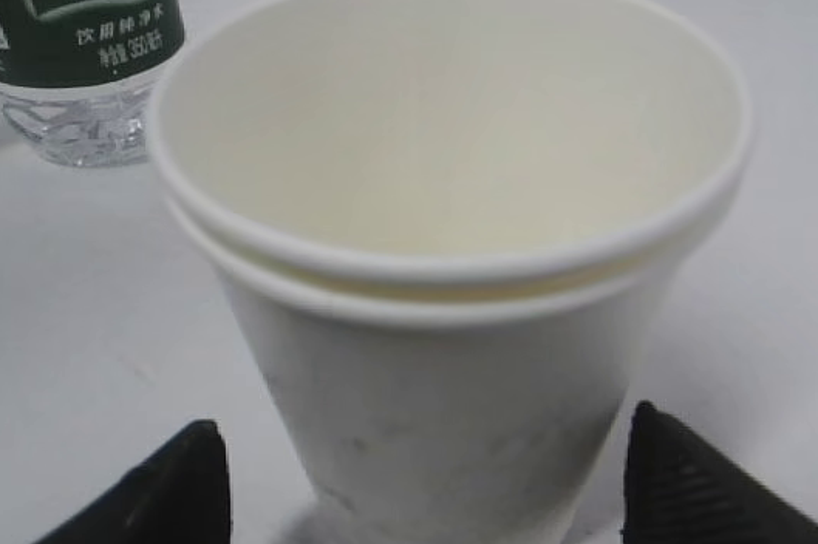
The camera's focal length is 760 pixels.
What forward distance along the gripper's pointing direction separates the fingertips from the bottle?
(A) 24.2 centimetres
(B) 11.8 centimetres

B

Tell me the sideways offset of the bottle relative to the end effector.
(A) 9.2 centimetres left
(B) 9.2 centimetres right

A

